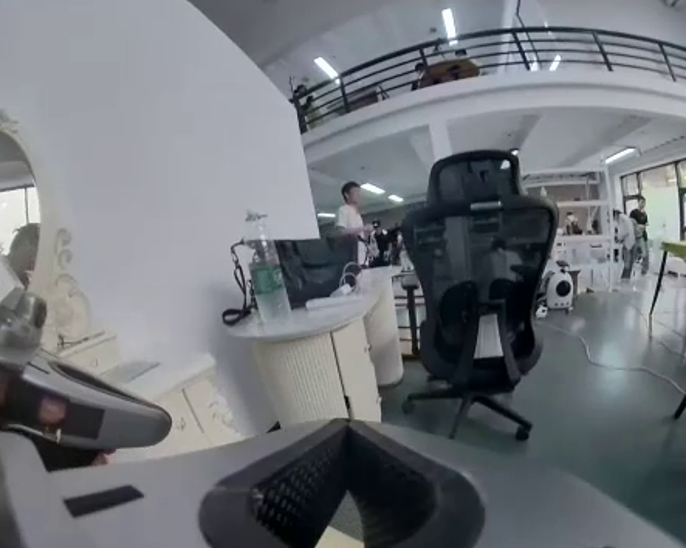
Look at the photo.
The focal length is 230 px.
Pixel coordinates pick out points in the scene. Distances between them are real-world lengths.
Between the spot at (172, 406) and the spot at (140, 342), the distance is 399 millimetres.
The actual distance between the spot at (490, 268) and the spot at (144, 267) is close to 1142 millimetres.
Looking through the camera, the spot at (144, 267) is about 653 millimetres away.
Seen from the camera, the spot at (493, 200) lies at a depth of 594 millimetres.
